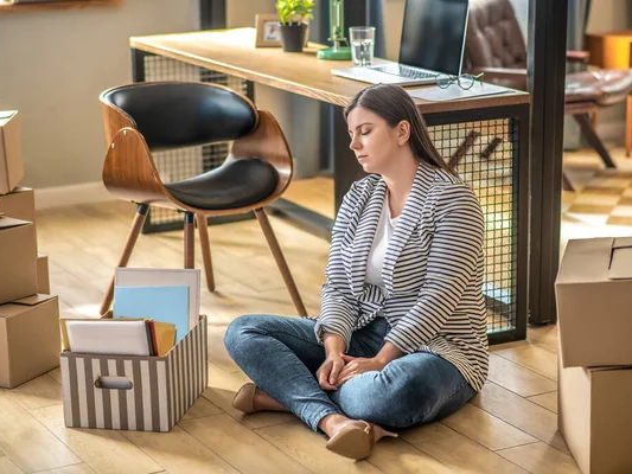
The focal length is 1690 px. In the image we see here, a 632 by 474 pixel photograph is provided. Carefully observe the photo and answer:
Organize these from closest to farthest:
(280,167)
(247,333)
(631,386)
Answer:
(631,386)
(247,333)
(280,167)

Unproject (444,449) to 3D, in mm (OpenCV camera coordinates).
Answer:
(285, 473, 3756)

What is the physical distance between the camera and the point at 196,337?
4.12m

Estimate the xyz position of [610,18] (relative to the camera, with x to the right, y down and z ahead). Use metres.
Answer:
(1.54, -1.14, 8.81)

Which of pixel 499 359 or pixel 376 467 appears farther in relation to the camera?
pixel 499 359

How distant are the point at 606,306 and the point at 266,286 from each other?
7.73 feet

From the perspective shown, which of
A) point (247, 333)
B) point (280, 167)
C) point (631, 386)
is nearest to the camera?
point (631, 386)

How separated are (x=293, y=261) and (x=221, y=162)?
88cm

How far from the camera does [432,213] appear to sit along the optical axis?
12.9 ft

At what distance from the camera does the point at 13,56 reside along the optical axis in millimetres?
6925

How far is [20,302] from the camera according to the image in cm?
440

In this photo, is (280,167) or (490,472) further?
(280,167)

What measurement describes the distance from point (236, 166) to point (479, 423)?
5.42 feet

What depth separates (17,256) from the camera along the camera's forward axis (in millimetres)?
4408

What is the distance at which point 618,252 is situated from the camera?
11.8 ft

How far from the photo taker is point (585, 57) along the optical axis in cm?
781

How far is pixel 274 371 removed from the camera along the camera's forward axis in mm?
3933

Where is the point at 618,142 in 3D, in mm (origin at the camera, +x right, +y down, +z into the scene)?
(1571, -490, 8766)

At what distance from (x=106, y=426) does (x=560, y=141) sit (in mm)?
1592

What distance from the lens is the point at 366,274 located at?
4.05 m

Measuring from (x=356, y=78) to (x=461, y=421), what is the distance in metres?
1.33

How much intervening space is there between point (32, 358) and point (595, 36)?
15.3 feet

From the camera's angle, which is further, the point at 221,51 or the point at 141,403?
the point at 221,51
